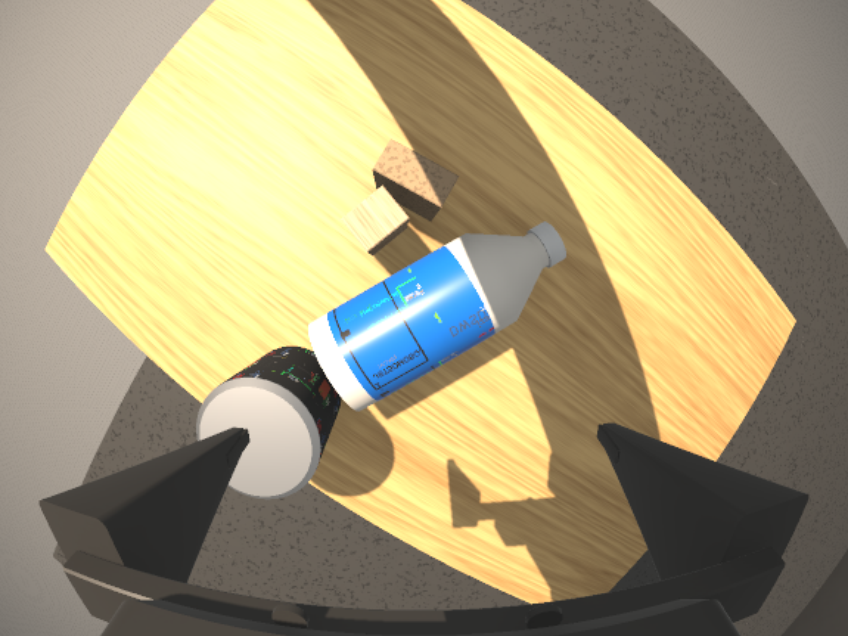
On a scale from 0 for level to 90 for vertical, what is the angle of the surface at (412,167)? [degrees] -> 0°
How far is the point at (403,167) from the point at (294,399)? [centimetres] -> 14.4 centimeters
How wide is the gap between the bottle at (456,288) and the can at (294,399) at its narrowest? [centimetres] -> 0.9 centimeters
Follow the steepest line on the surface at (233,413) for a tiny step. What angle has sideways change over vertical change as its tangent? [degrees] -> 90°
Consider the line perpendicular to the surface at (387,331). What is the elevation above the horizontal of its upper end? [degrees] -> 78°
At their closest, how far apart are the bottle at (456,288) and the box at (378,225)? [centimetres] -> 1.9 centimeters
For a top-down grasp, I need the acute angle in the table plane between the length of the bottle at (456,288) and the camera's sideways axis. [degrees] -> 30°
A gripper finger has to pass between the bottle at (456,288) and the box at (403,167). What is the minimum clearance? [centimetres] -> 2.0 centimeters
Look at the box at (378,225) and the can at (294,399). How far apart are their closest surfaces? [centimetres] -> 8.4 centimeters
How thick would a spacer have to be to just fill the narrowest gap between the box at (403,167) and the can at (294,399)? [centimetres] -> 12.8 centimeters
